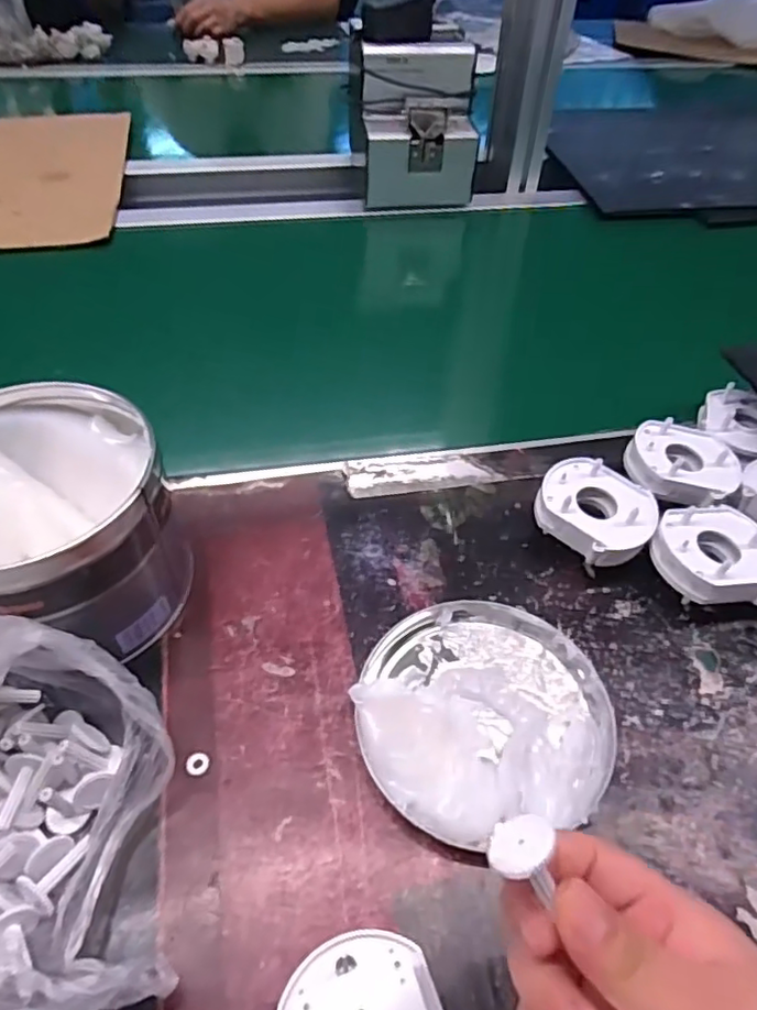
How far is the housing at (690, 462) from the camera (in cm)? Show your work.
Opposite edges: (628, 443), (738, 490)
True span ≈ 7.9 cm
Apparent span = √((738 - 628)² + (490 - 443)²) = 120 px
Focal length ≈ 650 px
Distance = focal length × true span / apparent span = 650 × 7.9 / 120 = 42.8 cm
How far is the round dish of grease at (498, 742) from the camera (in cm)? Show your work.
Opposite edges: (355, 726), (617, 726)
True span ≈ 13.4 cm
Apparent span = 617 - 355 = 262 px
Distance = focal length × true span / apparent span = 650 × 13.4 / 262 = 33.2 cm
